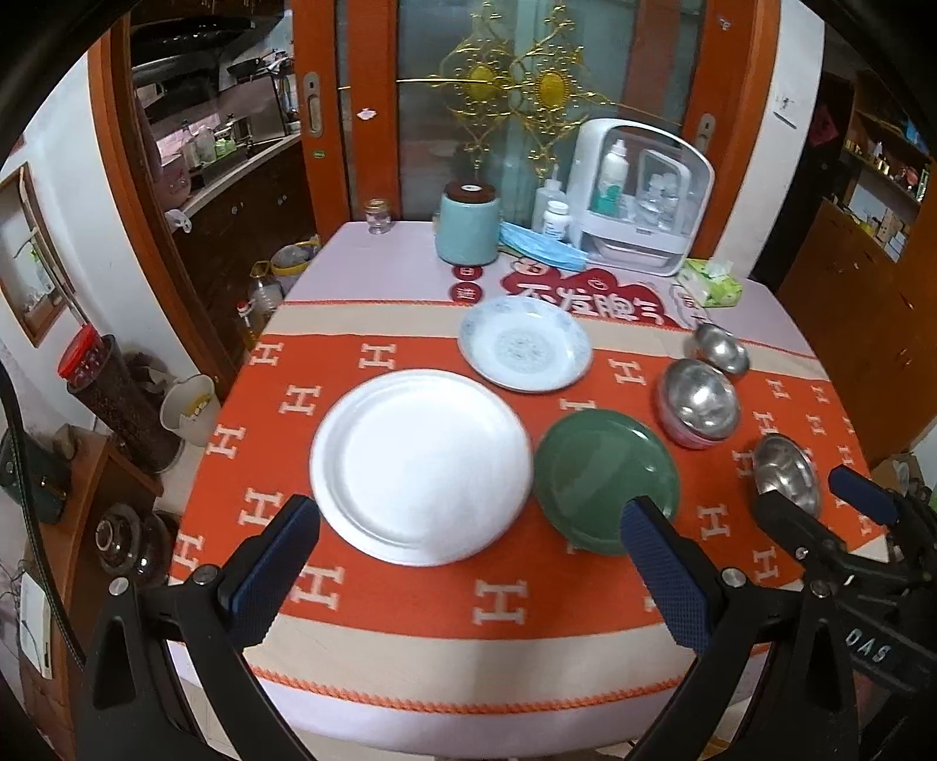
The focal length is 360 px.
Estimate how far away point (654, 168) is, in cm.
51.9
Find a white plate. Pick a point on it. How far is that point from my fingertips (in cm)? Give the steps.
Where the fingertips would meet: pixel (465, 490), depth ≈ 13.1 cm
White plate: pixel (421, 465), depth ≈ 37.2 cm
Ahead = object depth - fingertip depth = 37.2 - 13.1 = 24.1 cm
Right of the fingertips ≈ -4.6 cm
Down from the fingertips ≈ 3.7 cm
Distance = sqrt(ahead^2 + right^2 + down^2) = sqrt(24.1^2 + (-4.6)^2 + 3.7^2) = 24.8 cm
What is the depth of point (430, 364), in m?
0.463
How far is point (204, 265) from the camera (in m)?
1.041
